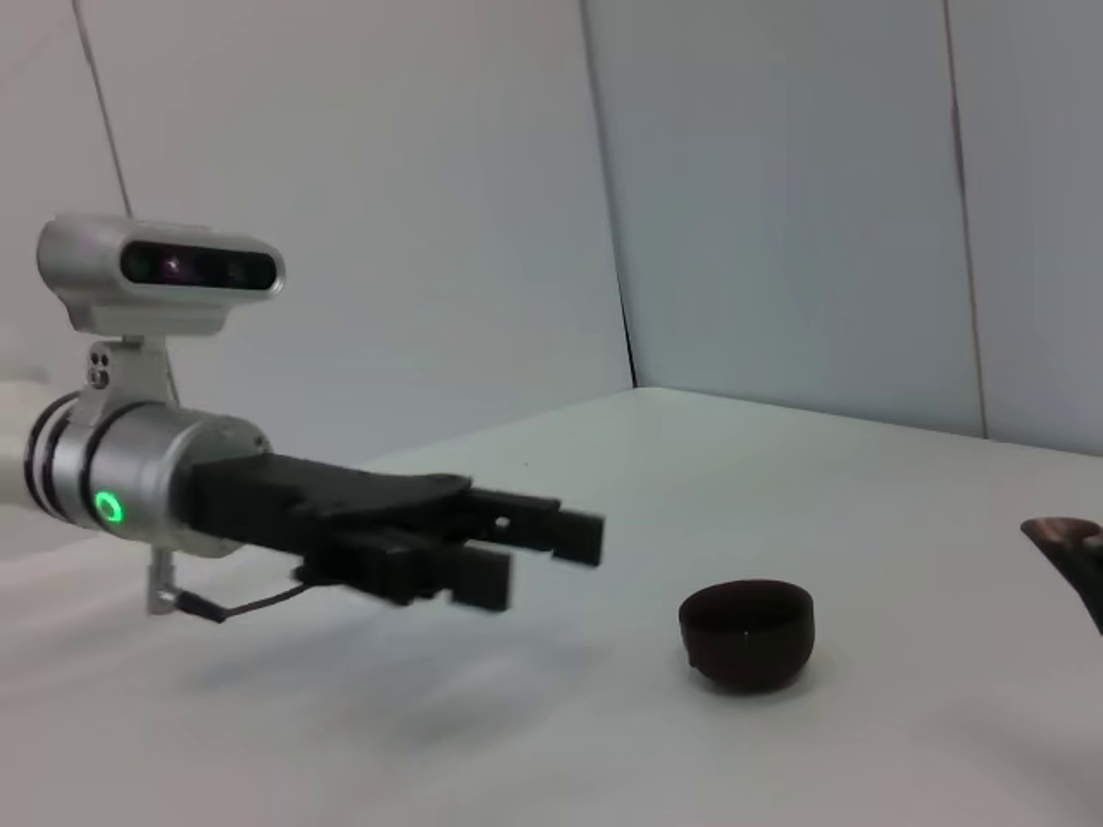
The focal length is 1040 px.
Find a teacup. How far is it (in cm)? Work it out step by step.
Pixel: (745, 633)
Opposite edges: (681, 636), (814, 636)
Apparent size = 814 - 681 = 133 px
True size ≈ 5.3 cm
Depth = focal length × true size / apparent size = 1040 × 5.3 / 133 = 41.4 cm
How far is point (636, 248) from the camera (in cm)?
93.9
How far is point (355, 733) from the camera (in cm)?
44.9
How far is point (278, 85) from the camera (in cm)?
80.0
